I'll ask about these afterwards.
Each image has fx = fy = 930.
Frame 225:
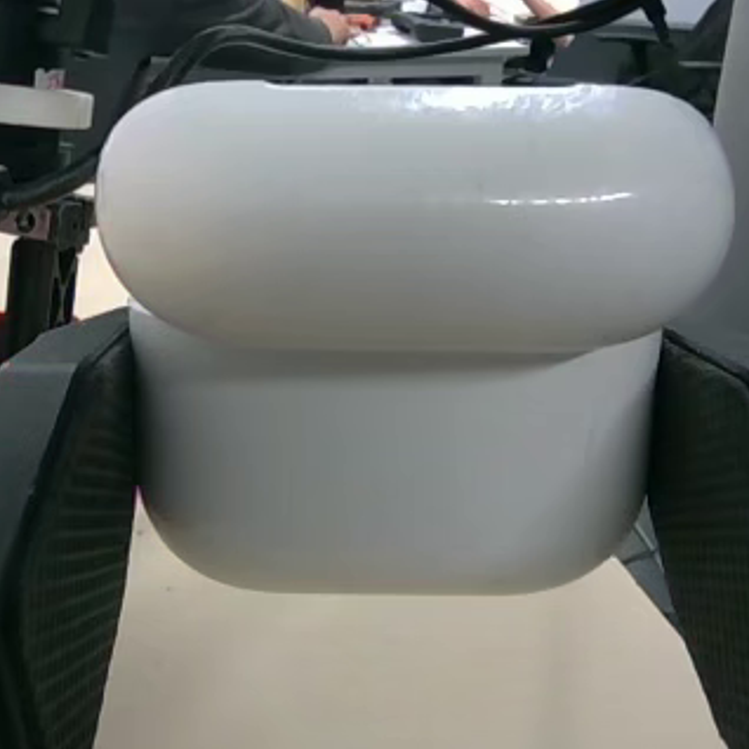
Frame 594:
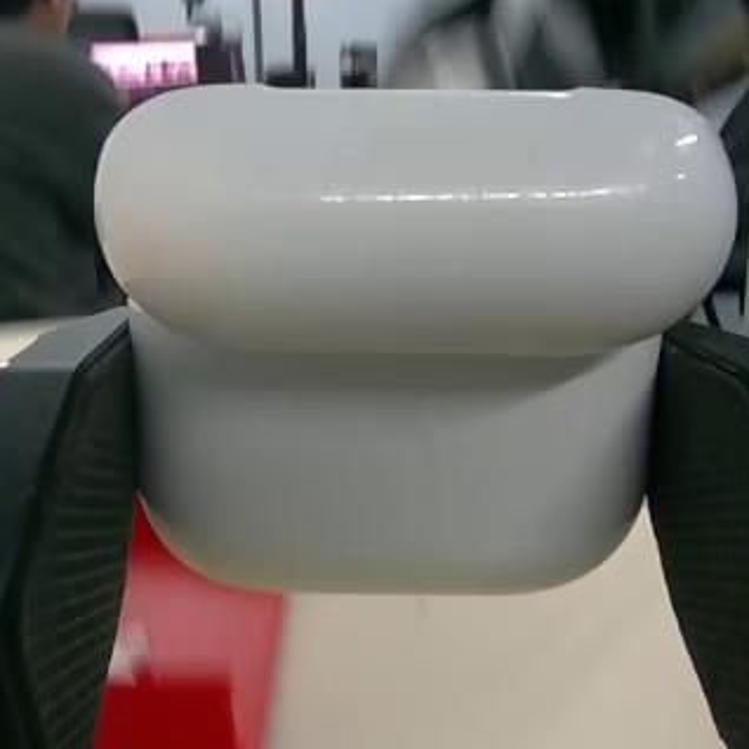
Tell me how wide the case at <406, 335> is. 4.9 cm
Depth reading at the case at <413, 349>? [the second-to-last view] 8.0 cm
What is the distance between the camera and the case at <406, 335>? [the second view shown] 7.9 cm
